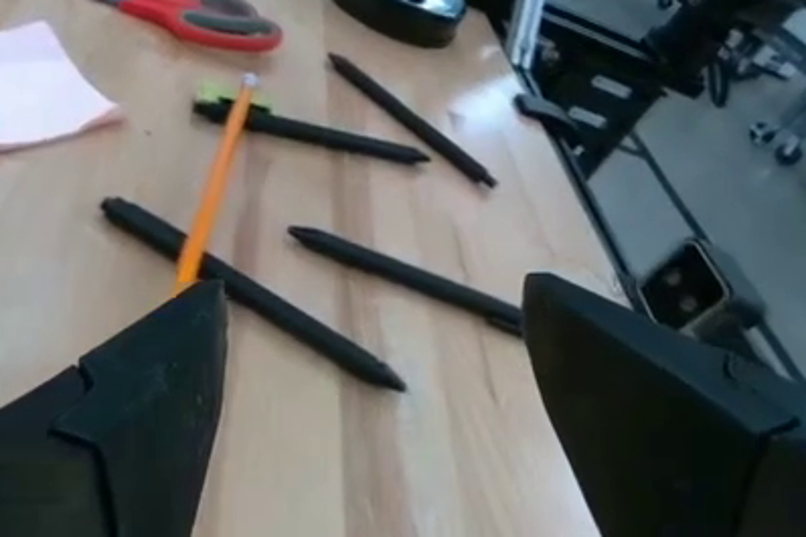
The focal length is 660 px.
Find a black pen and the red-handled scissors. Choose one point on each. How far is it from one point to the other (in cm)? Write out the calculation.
Black pen: pixel (343, 65), depth ≈ 44.4 cm
Red-handled scissors: pixel (209, 17), depth ≈ 40.9 cm
Difference in the image plane ≈ 8.8 cm
Depth difference = 44.4 − 40.9 = 3.5 cm
Distance = √(difference in the image plane² + depth difference²) = √(8.8² + 3.5²) = 9.5 cm
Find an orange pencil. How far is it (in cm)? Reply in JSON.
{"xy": [213, 193], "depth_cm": 29.5}
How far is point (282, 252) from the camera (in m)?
0.292
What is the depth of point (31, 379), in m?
0.205
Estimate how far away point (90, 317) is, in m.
0.230
